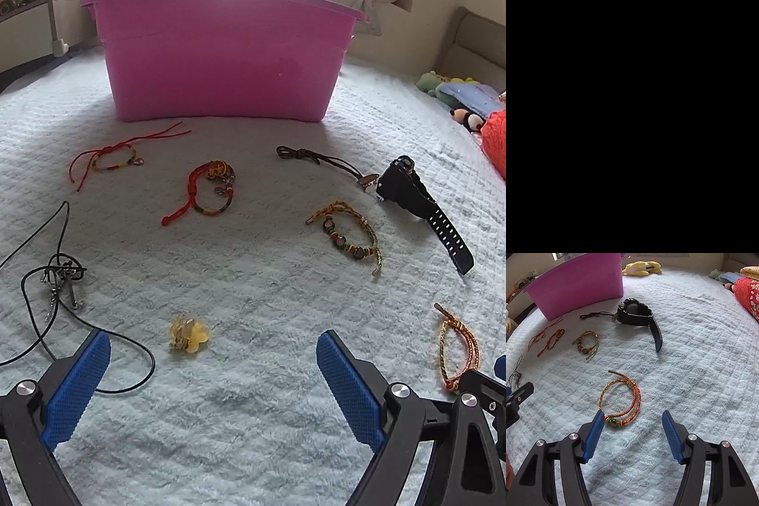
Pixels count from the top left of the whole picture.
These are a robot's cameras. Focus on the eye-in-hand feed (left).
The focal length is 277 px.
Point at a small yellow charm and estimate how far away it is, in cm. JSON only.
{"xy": [188, 333], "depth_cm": 14.9}
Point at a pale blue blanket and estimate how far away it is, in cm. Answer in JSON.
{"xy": [237, 441], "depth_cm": 11.6}
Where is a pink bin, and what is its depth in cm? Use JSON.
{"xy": [223, 61], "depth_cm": 27.1}
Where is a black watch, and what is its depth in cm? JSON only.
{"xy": [422, 206], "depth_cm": 21.2}
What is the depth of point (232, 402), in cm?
12.8
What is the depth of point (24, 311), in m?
0.15
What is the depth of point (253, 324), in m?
0.16
